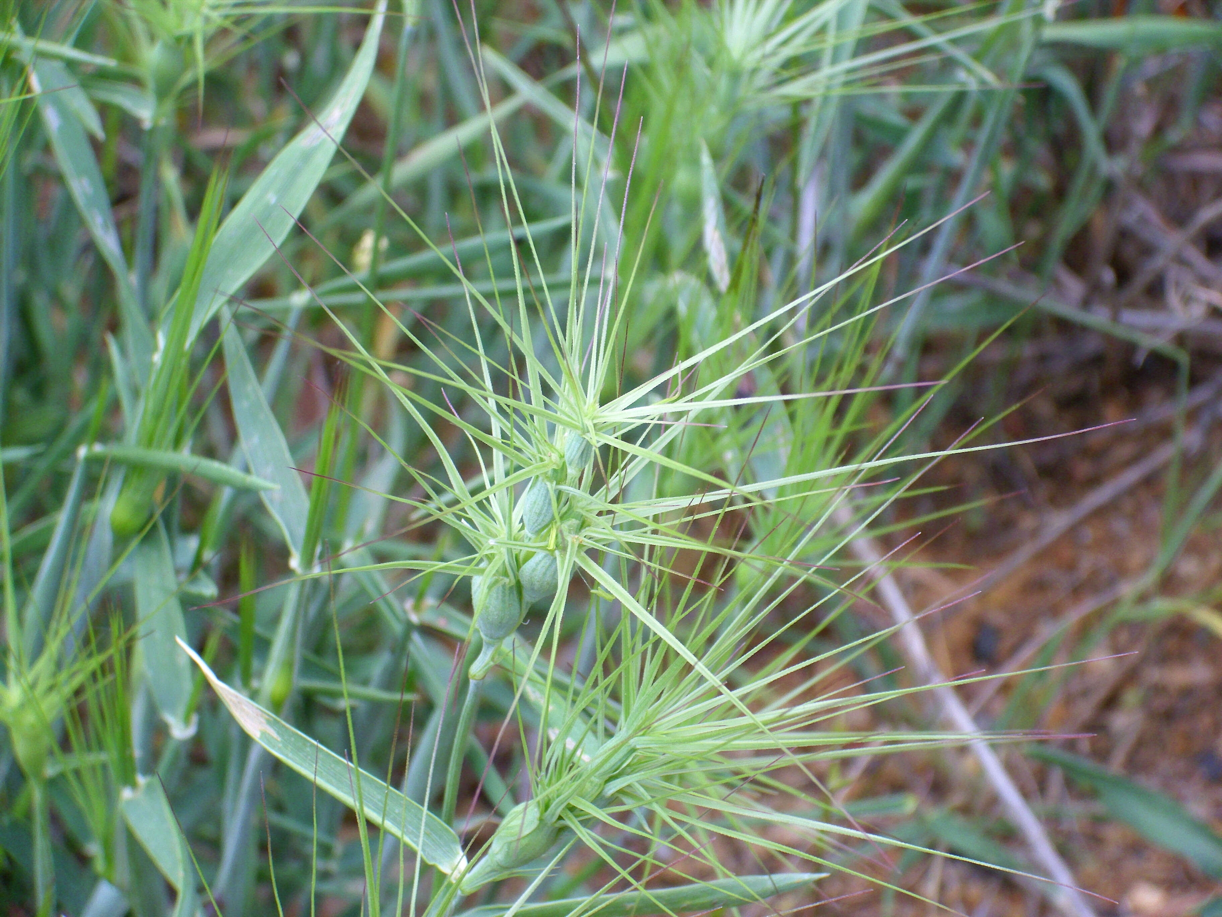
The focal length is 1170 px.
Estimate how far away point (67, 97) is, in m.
0.157
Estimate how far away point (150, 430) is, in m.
0.133
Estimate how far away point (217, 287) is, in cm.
13.4
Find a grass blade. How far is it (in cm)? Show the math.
Pixel: (90, 199)
Edges: (39, 60), (147, 373)
Apparent span = √((147 − 39)² + (373 − 60)²) = 331 px
True span ≈ 4.3 cm
Depth = focal length × true span / apparent span = 1170 × 4.3 / 331 = 15.2 cm
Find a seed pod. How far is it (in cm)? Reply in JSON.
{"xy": [513, 845], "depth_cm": 9.9}
